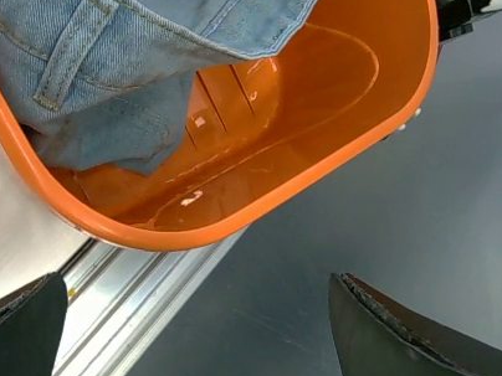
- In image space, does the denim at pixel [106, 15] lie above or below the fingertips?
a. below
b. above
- b
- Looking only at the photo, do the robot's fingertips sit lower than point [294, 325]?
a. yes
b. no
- b
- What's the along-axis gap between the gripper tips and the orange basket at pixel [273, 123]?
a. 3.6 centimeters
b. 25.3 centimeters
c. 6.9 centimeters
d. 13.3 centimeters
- b
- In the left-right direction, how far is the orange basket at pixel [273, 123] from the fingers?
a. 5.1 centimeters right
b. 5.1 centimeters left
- a
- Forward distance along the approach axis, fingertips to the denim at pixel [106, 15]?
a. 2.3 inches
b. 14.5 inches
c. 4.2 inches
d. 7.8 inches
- c
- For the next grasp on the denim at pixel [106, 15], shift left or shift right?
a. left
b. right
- a
